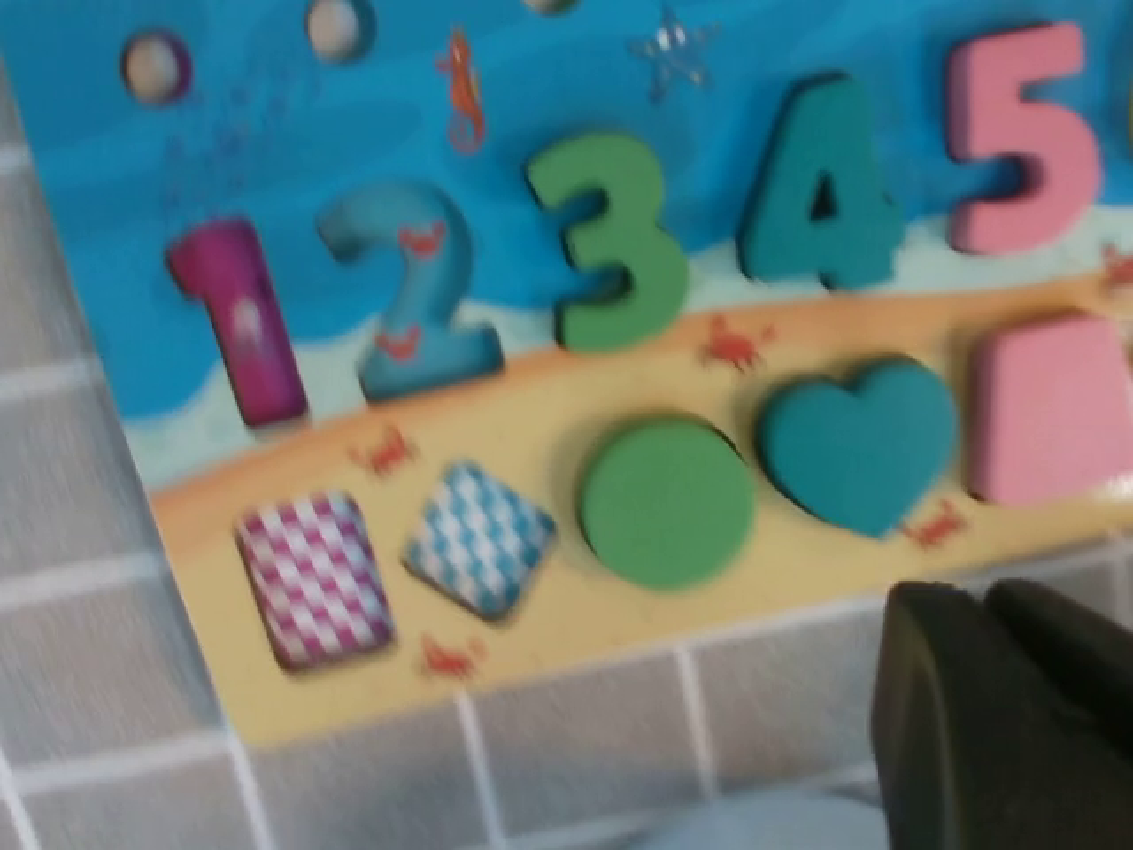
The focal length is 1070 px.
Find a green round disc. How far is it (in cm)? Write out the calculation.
Pixel: (670, 502)
Edge pixels: (578, 502), (753, 502)
Size in pixels = 753 - 578 = 175 px
Real size ≈ 3.4 cm
Depth = focal length · real size / size in pixels = 1070 · 3.4 / 175 = 20.8 cm
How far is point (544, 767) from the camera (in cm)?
22.8
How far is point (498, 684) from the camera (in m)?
0.221
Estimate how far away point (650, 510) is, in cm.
20.6
